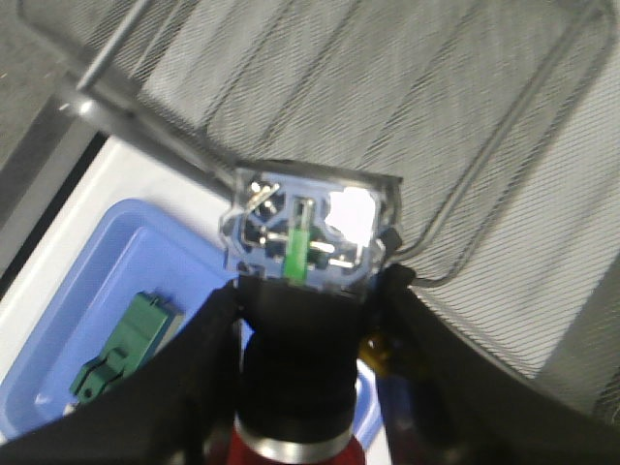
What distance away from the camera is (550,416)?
6.6 centimetres

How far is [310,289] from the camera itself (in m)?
0.104

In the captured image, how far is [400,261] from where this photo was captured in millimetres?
386

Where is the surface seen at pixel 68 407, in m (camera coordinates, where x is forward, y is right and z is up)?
(0.451, -0.228, -0.185)

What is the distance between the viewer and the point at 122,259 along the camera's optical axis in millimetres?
486

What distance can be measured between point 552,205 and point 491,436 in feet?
1.234

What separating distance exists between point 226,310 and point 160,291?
391mm

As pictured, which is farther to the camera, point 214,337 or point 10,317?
point 10,317

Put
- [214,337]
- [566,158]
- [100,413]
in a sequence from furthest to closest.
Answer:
1. [566,158]
2. [214,337]
3. [100,413]

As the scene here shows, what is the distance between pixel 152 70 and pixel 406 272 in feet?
0.908

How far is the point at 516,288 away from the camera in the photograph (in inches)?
15.36

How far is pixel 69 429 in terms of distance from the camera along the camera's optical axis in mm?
62

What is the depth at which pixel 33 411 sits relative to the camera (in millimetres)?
470

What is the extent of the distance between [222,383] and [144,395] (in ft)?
0.085

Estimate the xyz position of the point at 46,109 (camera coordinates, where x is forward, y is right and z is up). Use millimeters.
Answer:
(442, -244, 93)

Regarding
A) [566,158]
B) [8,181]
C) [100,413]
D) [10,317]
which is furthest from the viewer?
[10,317]

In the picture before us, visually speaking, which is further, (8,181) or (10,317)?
(10,317)

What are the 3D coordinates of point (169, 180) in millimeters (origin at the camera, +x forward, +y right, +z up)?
(493, -147, 32)

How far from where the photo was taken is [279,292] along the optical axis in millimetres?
106

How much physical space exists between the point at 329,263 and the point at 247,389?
3.5 centimetres

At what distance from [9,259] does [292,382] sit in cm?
50.7

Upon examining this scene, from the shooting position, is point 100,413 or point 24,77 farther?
point 24,77

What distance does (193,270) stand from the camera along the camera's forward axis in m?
0.465
